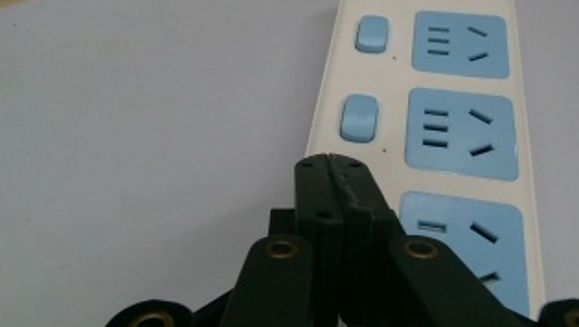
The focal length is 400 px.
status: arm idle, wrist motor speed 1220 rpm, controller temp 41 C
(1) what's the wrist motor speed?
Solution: 1220 rpm
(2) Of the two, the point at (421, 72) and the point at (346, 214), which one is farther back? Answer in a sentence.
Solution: The point at (421, 72), it's more distant.
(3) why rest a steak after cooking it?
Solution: Resting lets the juices settle so less runs out when you cut it.
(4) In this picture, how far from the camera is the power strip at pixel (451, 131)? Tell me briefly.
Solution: Depth: 129 mm.
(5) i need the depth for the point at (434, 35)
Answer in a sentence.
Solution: I'd say 154 mm.
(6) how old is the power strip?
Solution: Can't tell its age from a photo.
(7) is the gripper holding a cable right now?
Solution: no, no cable in it
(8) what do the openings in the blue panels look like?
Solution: They're dark narrow slots, some parallel and some slanted.
